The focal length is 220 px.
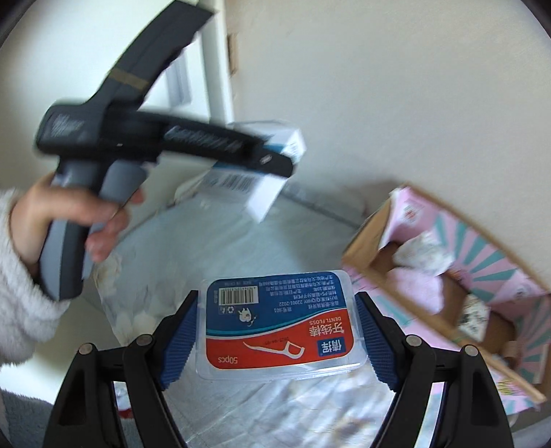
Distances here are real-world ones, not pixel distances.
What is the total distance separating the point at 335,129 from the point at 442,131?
0.167m

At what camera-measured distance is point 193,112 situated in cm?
37.2

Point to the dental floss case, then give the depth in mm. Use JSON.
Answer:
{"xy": [281, 326], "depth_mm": 84}

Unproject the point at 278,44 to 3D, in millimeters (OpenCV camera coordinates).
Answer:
(4, -309, 289)

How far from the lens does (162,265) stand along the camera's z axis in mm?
292

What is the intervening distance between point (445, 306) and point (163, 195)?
0.516 meters

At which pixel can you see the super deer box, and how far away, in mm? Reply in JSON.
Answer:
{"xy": [255, 181], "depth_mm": 161}

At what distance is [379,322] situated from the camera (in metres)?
0.076

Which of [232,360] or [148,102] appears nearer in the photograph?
[232,360]

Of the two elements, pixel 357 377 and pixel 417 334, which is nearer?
pixel 417 334

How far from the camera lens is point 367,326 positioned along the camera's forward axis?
0.081 metres

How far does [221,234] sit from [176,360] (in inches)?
10.87

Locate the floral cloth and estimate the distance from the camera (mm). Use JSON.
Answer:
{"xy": [219, 242], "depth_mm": 323}

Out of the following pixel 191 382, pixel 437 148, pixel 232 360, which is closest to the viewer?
pixel 232 360

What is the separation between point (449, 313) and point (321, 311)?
25.3 centimetres

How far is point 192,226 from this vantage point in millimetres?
351

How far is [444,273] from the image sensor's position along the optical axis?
25.3 cm

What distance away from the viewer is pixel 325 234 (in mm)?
333

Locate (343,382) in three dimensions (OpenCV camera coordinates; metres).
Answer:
(0.069, 0.159, 0.176)

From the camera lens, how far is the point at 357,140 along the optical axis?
0.304 m
